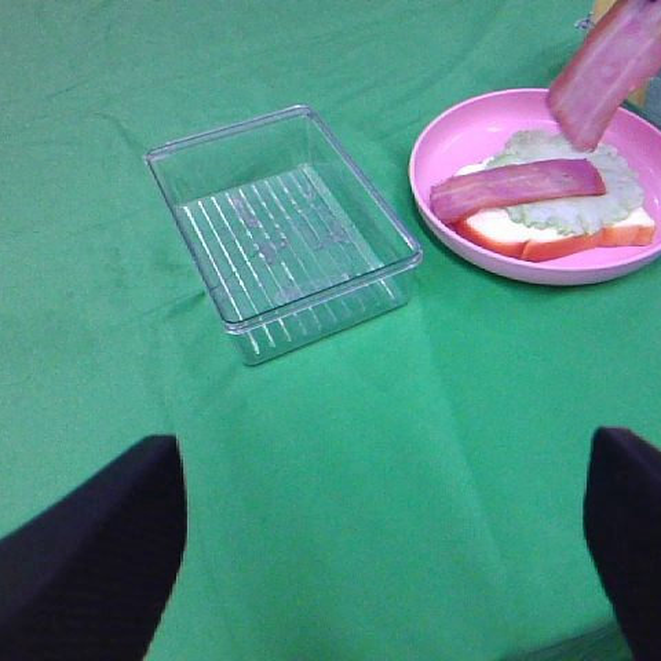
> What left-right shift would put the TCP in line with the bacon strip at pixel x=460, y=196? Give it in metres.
Right: 0.063 m
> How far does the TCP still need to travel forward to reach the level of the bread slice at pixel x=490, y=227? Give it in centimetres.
36.9 cm
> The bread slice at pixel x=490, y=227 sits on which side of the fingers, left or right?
Right
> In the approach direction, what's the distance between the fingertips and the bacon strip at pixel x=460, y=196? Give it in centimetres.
39.6 cm
